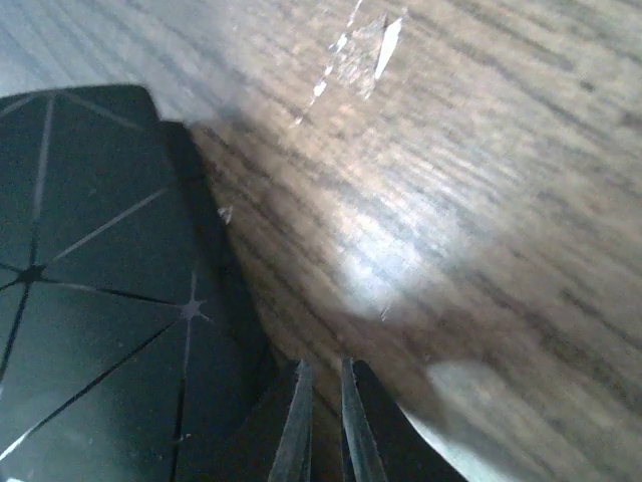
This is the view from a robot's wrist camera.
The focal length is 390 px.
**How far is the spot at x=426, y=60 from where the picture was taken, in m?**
Around 0.075m

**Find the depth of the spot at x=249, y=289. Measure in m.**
Around 0.118m

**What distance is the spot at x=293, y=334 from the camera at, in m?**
Around 0.112m

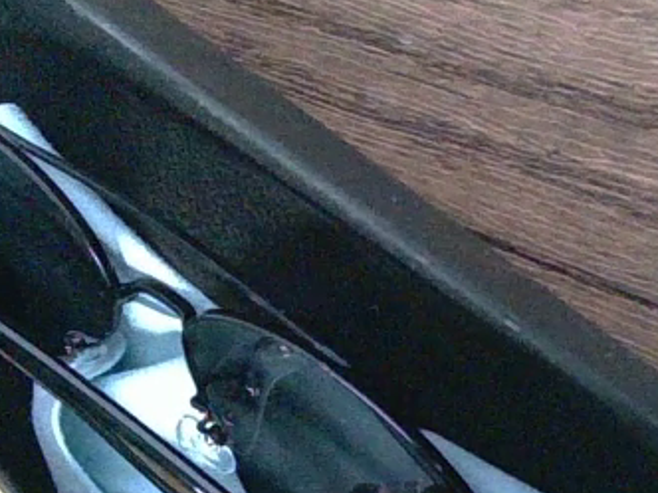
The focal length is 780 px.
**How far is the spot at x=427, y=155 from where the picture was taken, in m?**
Around 0.103m

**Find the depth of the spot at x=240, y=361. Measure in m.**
Around 0.122m

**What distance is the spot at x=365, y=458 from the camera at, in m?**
Around 0.112m

